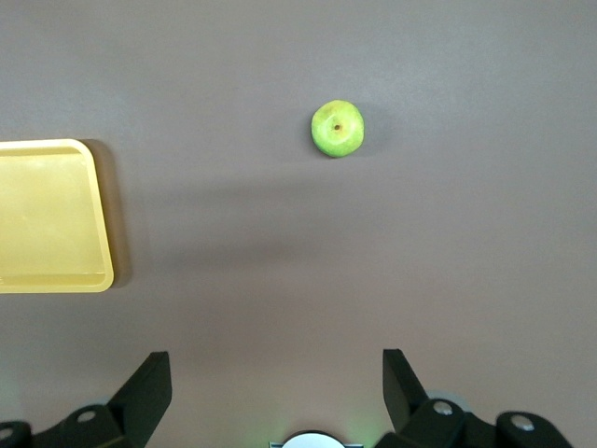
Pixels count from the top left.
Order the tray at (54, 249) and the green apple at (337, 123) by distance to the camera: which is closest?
The green apple.
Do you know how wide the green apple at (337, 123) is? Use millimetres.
Approximately 73mm.
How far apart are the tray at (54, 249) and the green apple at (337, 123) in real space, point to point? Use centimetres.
Approximately 54.7cm.
